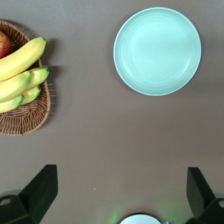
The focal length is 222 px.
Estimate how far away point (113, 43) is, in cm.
51.7
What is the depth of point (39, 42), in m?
0.456
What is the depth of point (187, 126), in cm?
58.7
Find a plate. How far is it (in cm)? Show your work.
Position in the image: (156, 51)
Opposite edges: (157, 7), (157, 96)
Size in the image = 96 - 7 = 89 px
True size: about 19.9 cm
Depth = focal length * true size / size in the image = 222 * 19.9 / 89 = 49.6 cm
